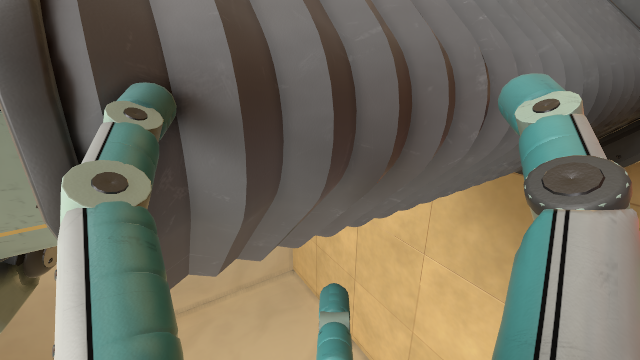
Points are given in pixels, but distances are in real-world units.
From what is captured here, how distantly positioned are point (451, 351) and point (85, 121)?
1.830 m

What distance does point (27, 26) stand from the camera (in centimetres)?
9.2

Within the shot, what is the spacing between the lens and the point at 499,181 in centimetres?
112.3

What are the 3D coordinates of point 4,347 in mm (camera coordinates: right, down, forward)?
(-2191, 1163, 1984)

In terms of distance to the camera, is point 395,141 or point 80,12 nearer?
point 80,12

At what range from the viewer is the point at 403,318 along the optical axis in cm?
176.2

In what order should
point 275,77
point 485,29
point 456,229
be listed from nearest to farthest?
point 275,77
point 485,29
point 456,229

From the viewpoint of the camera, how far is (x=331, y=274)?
2.451 m

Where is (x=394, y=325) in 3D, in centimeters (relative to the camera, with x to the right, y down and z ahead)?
(48.2, 94.2, 184.9)

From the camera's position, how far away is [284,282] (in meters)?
2.992

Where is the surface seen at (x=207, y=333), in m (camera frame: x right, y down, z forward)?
(-0.947, 1.292, 2.405)

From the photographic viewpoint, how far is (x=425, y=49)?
198 millimetres

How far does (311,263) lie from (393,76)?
272.8 cm

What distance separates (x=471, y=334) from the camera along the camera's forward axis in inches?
53.72

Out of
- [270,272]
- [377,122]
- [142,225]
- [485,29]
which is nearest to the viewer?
[142,225]

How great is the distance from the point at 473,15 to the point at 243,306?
2898mm

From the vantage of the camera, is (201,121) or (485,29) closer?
(201,121)

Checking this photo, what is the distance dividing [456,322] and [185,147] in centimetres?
166.2

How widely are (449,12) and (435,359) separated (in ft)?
6.088

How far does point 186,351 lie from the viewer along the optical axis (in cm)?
224.9

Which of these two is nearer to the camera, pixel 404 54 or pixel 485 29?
pixel 404 54

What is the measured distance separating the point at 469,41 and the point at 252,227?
0.724ft

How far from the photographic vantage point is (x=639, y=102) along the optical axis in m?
0.484
